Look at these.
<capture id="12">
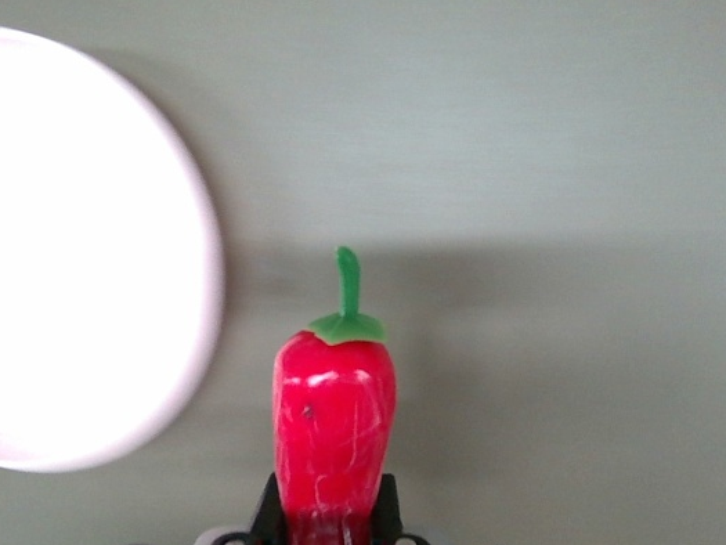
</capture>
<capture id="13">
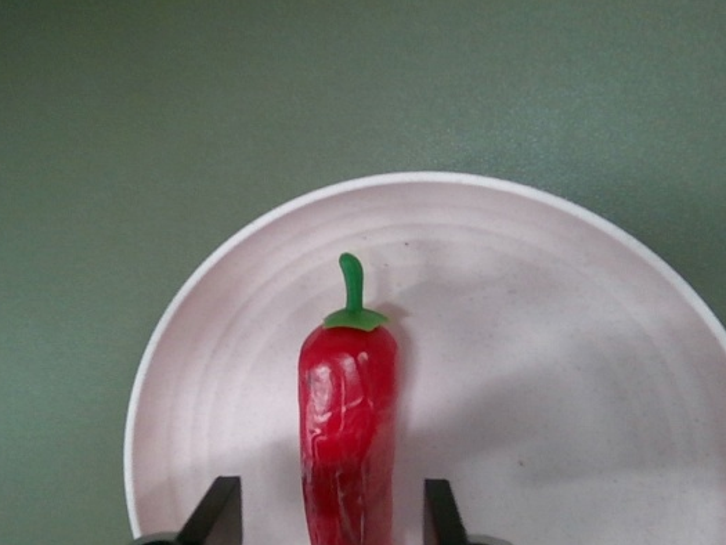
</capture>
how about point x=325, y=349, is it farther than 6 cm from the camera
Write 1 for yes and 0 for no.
1
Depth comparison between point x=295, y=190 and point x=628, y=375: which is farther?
Point x=295, y=190
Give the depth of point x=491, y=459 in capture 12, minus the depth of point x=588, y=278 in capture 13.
9 cm
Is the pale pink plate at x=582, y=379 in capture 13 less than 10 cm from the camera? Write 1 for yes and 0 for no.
0
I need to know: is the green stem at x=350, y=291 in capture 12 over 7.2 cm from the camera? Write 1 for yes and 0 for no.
1
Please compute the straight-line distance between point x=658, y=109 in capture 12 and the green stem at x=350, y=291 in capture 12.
16 cm
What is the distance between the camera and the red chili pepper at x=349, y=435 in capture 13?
15 cm
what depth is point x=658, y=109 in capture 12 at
22 cm
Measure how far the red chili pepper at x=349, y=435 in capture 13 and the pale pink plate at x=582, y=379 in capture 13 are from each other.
7 cm
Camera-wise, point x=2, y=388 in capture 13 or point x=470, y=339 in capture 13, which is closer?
Point x=470, y=339 in capture 13
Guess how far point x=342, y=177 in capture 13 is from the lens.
19 cm
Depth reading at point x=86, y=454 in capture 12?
25 cm
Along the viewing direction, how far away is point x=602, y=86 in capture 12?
22 cm
